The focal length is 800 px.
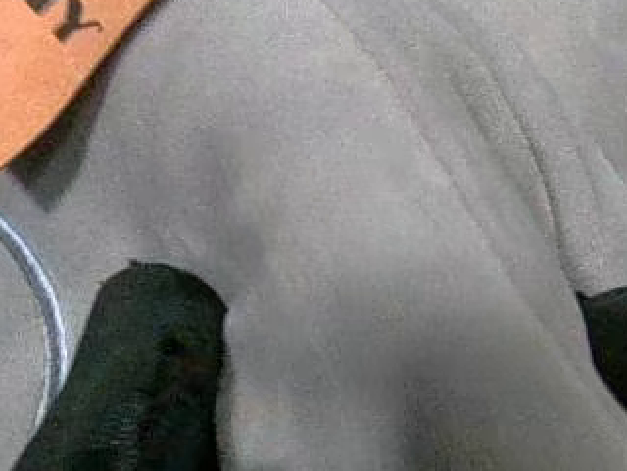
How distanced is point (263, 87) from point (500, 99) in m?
0.030

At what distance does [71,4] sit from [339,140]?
5.6cm

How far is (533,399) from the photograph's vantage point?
2.36 inches

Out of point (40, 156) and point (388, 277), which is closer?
point (388, 277)

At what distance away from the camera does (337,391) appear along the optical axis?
70 millimetres

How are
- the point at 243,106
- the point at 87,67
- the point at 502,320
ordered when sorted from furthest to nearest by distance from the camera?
1. the point at 87,67
2. the point at 243,106
3. the point at 502,320

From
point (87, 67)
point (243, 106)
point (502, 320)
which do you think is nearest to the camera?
point (502, 320)

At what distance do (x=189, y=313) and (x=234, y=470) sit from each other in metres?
0.017

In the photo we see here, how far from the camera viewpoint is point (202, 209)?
0.092 metres

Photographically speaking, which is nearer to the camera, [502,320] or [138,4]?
[502,320]

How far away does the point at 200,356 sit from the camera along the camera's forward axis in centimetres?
7.9

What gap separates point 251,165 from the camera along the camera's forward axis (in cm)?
8.3

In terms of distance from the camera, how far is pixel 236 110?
8.8 cm

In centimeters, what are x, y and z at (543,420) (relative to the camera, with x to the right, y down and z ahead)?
(1.8, 1.4, 5.9)

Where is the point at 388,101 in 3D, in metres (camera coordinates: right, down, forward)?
(0.008, -0.013, 0.078)

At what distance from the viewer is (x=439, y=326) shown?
64 mm

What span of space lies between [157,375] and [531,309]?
1.35 inches

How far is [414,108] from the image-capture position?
3.06 inches

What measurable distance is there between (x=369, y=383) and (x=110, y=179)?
59mm

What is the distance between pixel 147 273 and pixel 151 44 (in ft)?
0.101

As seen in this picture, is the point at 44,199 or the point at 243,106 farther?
the point at 44,199

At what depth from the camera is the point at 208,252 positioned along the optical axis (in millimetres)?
91

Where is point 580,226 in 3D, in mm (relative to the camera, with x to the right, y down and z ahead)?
(32, -1, 95)
